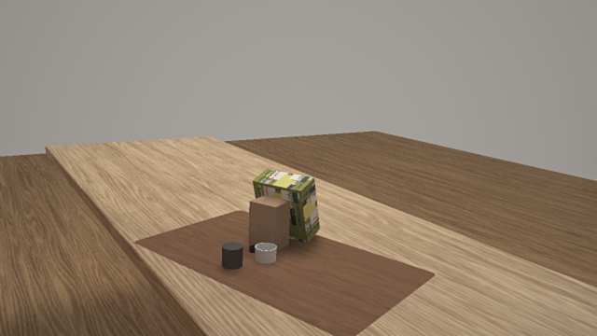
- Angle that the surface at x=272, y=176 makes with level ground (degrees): 17°
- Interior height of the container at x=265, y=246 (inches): 0.7 inches
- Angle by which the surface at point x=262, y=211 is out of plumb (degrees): 0°
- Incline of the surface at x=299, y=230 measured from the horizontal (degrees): 73°
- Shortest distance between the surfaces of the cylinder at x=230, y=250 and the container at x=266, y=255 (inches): 1.0 inches
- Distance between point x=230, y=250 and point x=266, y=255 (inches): 2.5 inches
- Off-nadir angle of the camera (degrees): 77°
